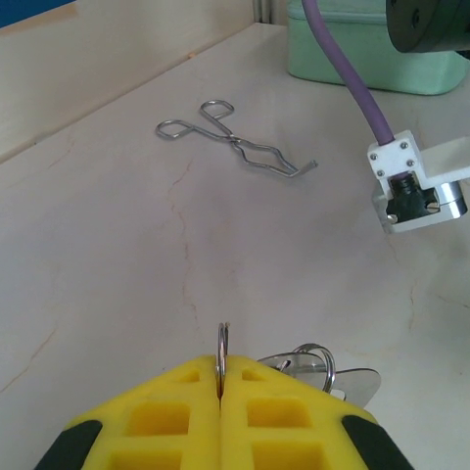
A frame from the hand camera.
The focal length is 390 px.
1. Robot, how far forward along the approach axis is the forceps @ (233, 140) from your fingertips (cm)?
Roughly 37.5 cm.
2. How far sideways must you move the gripper to be aligned with the forceps @ (233, 140) (cm)?
Right by 1.6 cm.
